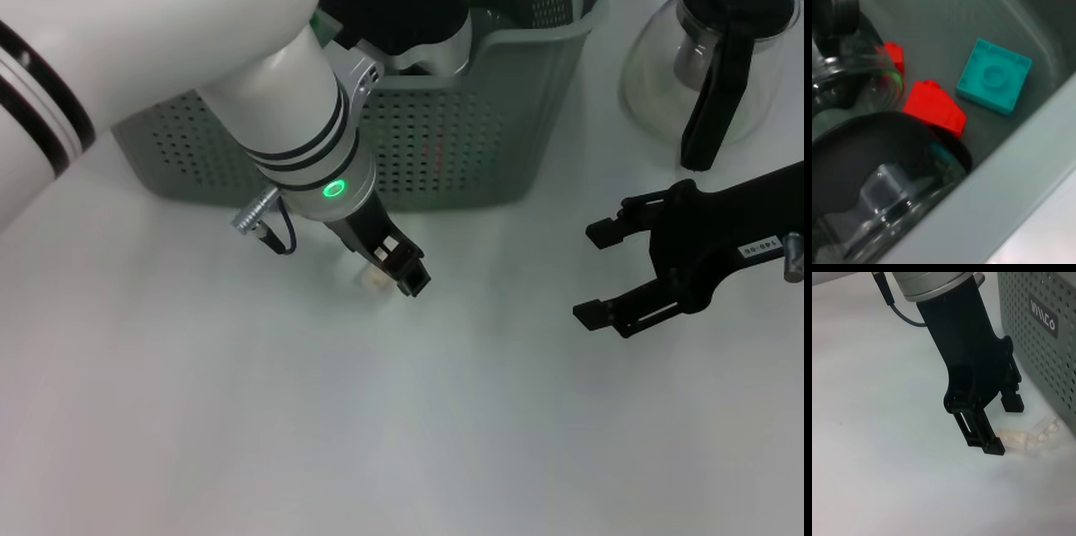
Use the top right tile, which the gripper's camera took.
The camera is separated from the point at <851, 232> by 0.142 metres.
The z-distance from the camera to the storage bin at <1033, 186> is 0.068 metres.
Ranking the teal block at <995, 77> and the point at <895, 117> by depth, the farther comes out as the teal block at <995, 77>.
